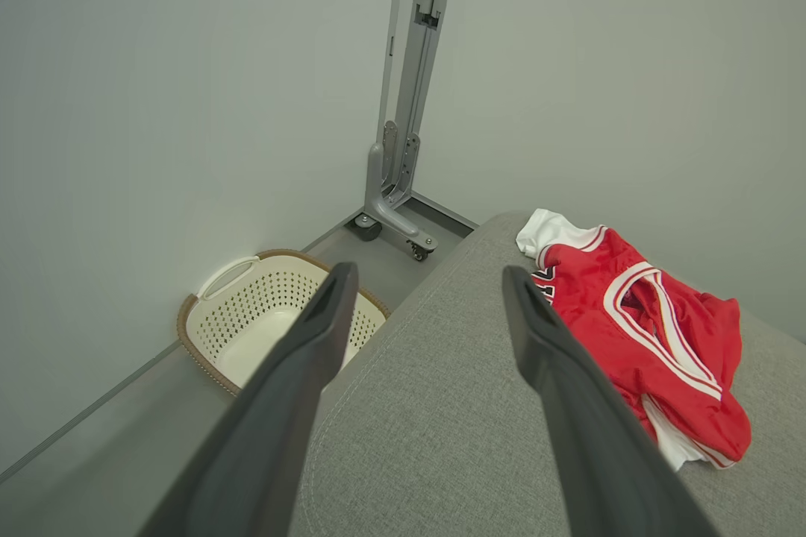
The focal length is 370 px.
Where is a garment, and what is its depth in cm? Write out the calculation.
Pixel: (657, 335)
Endpoints: (587, 229), (749, 445)
Span in the image = √((749 - 587)² + (445 - 229)²) = 270 px
True span ≈ 25.0 cm
Depth = focal length · true span / span in the image = 370 · 25.0 / 270 = 34.3 cm
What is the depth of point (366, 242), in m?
0.849
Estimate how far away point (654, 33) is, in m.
0.501
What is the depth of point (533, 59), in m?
0.626
